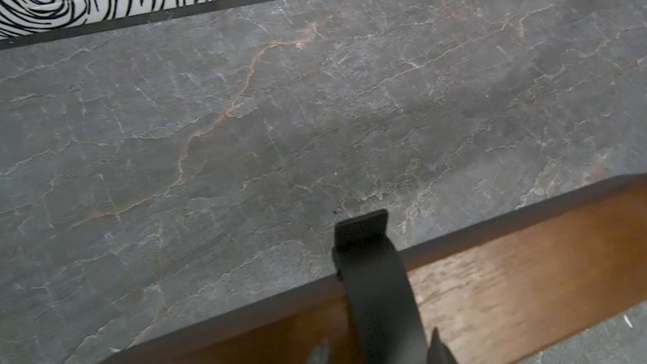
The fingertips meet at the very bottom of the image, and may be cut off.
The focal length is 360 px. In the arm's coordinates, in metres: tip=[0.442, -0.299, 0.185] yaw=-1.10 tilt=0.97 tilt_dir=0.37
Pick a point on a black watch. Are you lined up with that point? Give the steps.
Black watch: pixel (376, 293)
Spot straight below the gripper: (372, 359)
Error right in the picture ≈ 0.001 m
Error up in the picture ≈ 0.017 m
Picture right, in the arm's axes = (cos(yaw), sin(yaw)) = (cos(-1.10), sin(-1.10)) = (0.454, -0.891)
Picture up, in the arm's axes = (-sin(yaw), cos(yaw)) = (0.891, 0.454)
Move = error right · picture right + error up · picture up = 0.001 · (0.454, -0.891) + 0.017 · (0.891, 0.454) = (0.016, 0.007) m
Goal = tip + move = (0.442, -0.299) + (0.016, 0.007) = (0.458, -0.292) m
Distance to move = √(0.016² + 0.007²) = 0.017 m
Lined up (within 0.02 m)? 0.017 < 0.02, so yes
